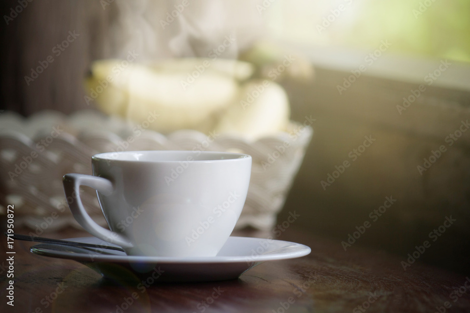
The white saucer at (177, 267), length end to end, in cm? Digits only.
=> 14.5
Give the true size of the cup handle at (82, 213) along its longest axis. Use cm. Digits only.
=> 4.8
How long does the cup rim at (184, 152) measure from end to end, in cm? Digits only.
=> 9.2
What's the distance from my viewpoint to the metal spoon at (60, 242), in cm? Digits only.
=> 36.2
